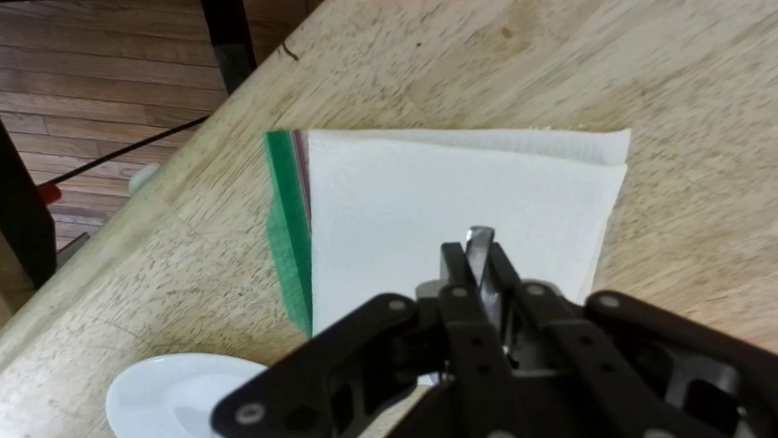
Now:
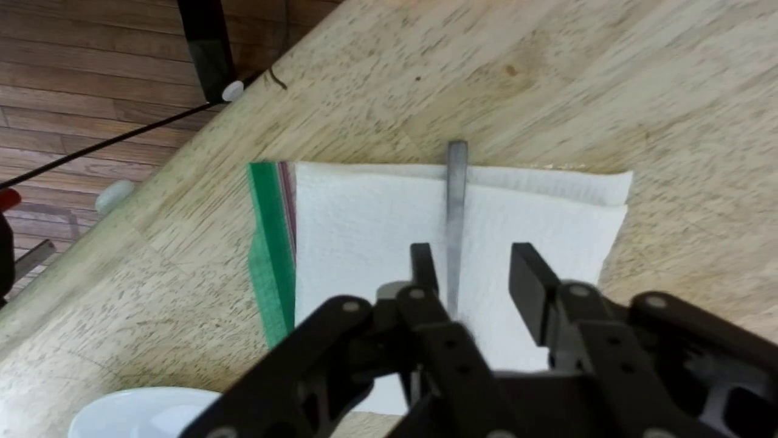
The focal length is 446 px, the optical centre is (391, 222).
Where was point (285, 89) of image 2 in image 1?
[297, 60]
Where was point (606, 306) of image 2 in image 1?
on the gripper
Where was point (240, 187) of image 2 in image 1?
[258, 156]
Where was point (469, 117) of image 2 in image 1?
[469, 80]
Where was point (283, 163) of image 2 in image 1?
[297, 131]
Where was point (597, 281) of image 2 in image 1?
[600, 245]
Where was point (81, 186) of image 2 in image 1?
[116, 189]
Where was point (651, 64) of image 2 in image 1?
[642, 21]
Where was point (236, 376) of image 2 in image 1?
[259, 346]
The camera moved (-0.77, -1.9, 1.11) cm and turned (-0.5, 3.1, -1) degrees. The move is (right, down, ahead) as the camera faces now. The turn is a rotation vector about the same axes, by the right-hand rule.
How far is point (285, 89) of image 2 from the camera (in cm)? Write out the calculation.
In image 1: (297, 60)
Lens distortion: small
Corrected for the turn = (297, 60) rotated by (0.5, -3.1, 1) degrees = (274, 52)
Parallax in y = 52 - 89 = -37 px
Pixels from centre = 52 - 222 = -170 px
Depth = (focal length × move down - pixels from centre × move ahead) / parallax = (446 × (-1.9) - (-170) × 1.11) / (-37) = (-847.4 - (-188.7)) / (-37) = -658.7 / (-37) = 17.8 cm
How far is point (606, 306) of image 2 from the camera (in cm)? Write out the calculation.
In image 1: it moves with the camera, so can't triangulate
Depth by eye ≈ 12.0 cm
